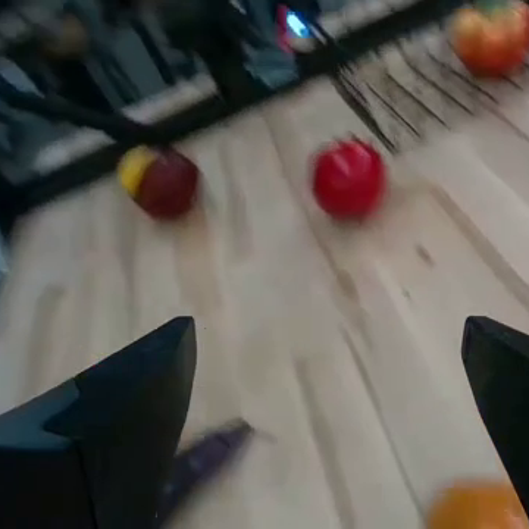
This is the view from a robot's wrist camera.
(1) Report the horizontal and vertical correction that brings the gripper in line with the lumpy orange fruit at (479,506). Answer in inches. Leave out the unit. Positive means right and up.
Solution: [2.8, -4.7]
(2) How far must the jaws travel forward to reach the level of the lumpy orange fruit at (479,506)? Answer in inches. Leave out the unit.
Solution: 2.5
